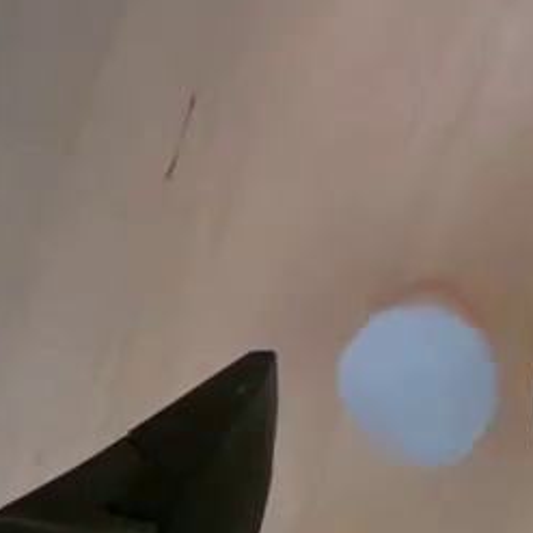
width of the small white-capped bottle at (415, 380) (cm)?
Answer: approximately 2.7 centimetres
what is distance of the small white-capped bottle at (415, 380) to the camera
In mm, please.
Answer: approximately 117 millimetres
